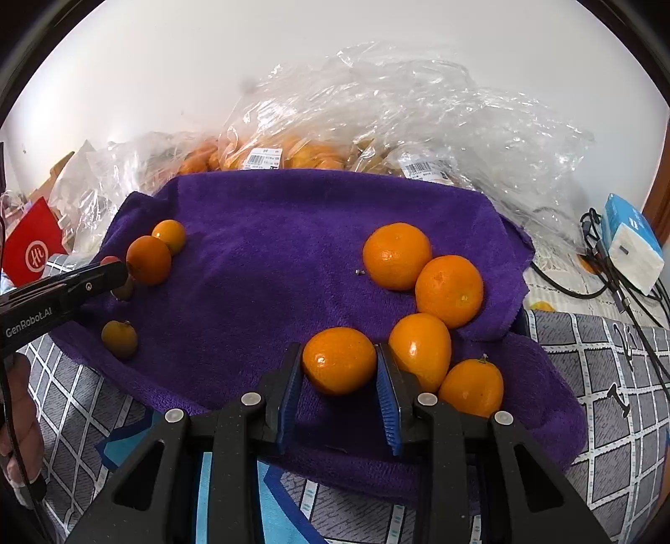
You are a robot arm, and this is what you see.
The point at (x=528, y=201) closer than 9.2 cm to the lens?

No

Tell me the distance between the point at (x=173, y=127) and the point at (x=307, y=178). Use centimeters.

Approx. 38.2 cm

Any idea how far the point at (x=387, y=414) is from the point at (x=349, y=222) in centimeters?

Approx. 15.6 cm

